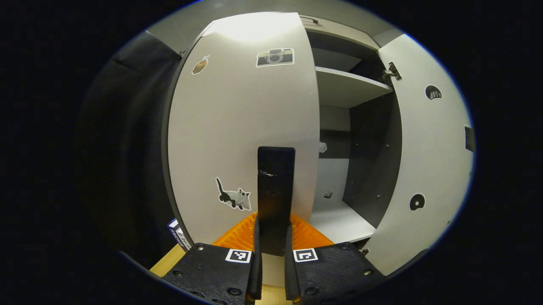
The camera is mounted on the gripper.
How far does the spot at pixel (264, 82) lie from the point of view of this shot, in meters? I'd say 0.140 m.
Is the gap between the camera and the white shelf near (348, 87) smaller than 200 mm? no
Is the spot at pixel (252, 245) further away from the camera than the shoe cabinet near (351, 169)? no
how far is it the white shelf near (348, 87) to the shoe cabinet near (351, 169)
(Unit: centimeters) Straight line: 31.6 cm.
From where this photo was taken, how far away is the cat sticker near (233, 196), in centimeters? Somewhere near 16.2 cm.
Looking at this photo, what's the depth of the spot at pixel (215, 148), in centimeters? It's about 16.1 cm away.
